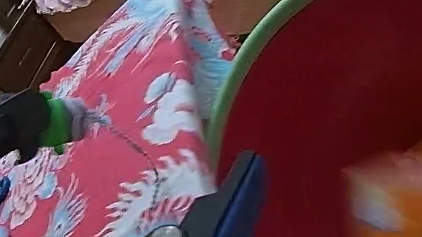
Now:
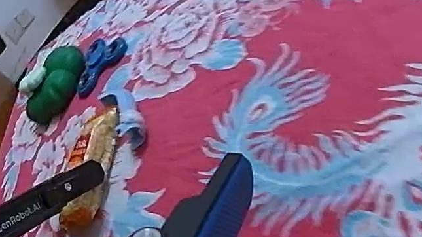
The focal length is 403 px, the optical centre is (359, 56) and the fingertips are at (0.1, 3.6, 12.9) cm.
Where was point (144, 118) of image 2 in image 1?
out of view
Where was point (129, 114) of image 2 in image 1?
out of view
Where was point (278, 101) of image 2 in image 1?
[66, 221]
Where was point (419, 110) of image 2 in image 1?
[120, 223]
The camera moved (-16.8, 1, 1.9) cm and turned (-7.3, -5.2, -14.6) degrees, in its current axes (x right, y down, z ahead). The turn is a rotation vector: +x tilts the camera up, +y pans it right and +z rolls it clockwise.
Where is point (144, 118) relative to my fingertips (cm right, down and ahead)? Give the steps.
In image 1: out of view, so can't triangulate
Estimated depth: about 26.5 cm
Right of the camera: about -15.9 cm
Down from the camera: about 4.6 cm
Offset = (right, down, depth) - fingertips = (-15.9, 4.6, 26.5) - (0.1, 3.6, 12.9) = (-16.0, 1.0, 13.6) cm
Between the fingers? no
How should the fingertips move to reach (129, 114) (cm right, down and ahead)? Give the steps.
In image 1: out of view, so can't triangulate
Estimated depth: about 24.9 cm
Right of the camera: about -16.2 cm
Down from the camera: about 4.1 cm
Offset = (right, down, depth) - fingertips = (-16.2, 4.1, 24.9) - (0.1, 3.6, 12.9) = (-16.3, 0.5, 12.0) cm
Between the fingers? no
